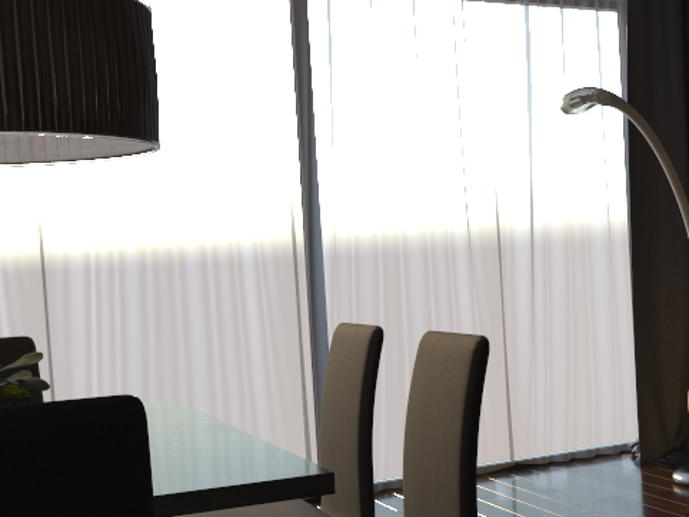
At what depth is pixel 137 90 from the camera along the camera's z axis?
2791 mm

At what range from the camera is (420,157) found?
6.27 meters

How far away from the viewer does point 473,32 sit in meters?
6.45

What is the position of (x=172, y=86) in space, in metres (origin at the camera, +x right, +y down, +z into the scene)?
(-0.74, -0.76, 5.91)

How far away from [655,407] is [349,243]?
1.80m

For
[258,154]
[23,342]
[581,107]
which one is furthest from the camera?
[258,154]

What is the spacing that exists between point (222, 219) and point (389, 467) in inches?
57.1

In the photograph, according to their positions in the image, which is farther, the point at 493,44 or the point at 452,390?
the point at 493,44

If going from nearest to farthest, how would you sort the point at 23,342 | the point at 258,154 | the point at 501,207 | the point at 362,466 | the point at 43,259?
the point at 362,466, the point at 23,342, the point at 43,259, the point at 258,154, the point at 501,207

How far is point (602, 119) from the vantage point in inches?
264

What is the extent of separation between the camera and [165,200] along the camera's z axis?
583 cm

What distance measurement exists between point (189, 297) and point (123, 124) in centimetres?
320

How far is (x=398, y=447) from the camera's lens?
623 cm

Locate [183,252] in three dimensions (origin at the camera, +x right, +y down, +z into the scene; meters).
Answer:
(-0.70, -0.03, 5.91)

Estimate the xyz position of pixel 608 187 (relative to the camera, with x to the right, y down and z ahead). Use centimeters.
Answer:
(143, -39, 680)

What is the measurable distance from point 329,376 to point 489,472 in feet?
9.87

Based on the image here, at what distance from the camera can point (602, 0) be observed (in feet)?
22.3

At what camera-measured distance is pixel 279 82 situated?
19.9 ft

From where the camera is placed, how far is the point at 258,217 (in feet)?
19.8

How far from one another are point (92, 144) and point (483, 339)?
951 millimetres

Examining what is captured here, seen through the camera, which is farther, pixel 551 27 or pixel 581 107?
pixel 551 27

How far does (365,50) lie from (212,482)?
13.5ft

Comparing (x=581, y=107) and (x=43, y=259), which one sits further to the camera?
(x=43, y=259)
